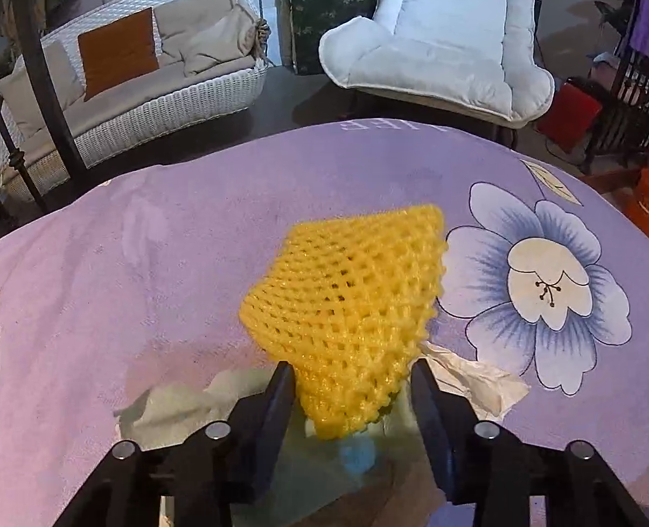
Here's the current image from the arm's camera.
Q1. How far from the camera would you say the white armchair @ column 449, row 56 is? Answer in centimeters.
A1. Approximately 102.4 cm.

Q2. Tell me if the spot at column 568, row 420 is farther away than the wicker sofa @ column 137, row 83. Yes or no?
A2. no

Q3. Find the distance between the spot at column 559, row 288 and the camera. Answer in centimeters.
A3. Around 15.7 cm.

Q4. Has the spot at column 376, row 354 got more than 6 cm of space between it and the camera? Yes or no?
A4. yes

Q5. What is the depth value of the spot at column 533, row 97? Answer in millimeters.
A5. Roughly 733 mm.

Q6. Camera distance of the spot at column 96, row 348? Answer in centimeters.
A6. Somewhere near 14.5 cm.

